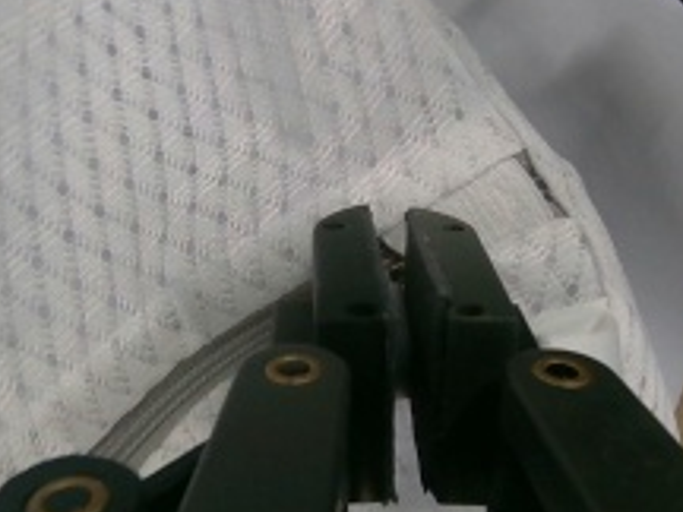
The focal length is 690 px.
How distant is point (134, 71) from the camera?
146 millimetres

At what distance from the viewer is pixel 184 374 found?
0.121m

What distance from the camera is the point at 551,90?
0.722 ft

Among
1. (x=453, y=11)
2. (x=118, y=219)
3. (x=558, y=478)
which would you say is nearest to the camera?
(x=558, y=478)

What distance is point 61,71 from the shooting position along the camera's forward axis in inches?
5.56

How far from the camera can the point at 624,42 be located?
0.822ft

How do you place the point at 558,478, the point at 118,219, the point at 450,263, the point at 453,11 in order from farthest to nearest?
the point at 453,11 > the point at 118,219 > the point at 450,263 > the point at 558,478

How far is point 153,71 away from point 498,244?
0.082 metres

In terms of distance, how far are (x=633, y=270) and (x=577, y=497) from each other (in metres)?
0.165

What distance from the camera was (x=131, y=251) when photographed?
134 mm

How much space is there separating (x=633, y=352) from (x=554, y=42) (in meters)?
0.116

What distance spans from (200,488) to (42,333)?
7.9 centimetres

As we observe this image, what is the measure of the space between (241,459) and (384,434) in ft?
0.094

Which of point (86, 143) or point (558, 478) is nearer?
point (558, 478)

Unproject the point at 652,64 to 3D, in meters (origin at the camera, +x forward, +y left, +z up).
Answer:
(0.254, -0.115, 0.070)

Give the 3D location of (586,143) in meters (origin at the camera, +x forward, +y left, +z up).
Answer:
(0.218, -0.077, 0.035)

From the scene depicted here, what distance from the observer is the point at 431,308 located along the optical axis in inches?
3.48

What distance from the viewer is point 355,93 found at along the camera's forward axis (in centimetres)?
15.1

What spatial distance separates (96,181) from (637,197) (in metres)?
0.167

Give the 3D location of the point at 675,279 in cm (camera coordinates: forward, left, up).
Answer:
(21.5, -10.5, -0.8)

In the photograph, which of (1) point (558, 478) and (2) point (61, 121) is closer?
(1) point (558, 478)

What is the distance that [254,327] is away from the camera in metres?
0.128
